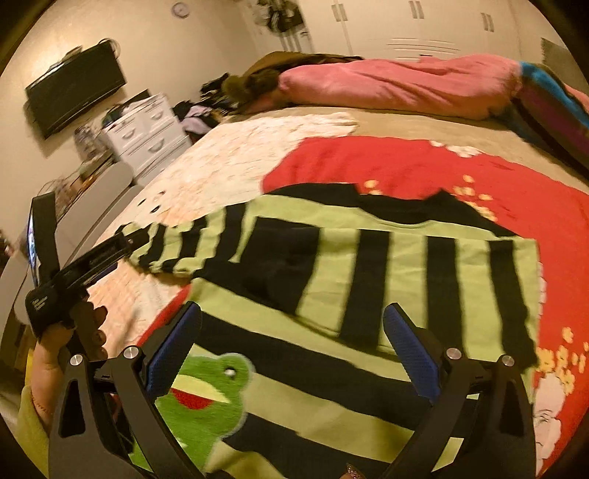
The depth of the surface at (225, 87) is 32.0 inches.
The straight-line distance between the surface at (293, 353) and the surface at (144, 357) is 5.9 inches.
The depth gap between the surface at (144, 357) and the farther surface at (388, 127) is 17.4 inches.
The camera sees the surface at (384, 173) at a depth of 13.5 inches.
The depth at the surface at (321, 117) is 25.2 inches.
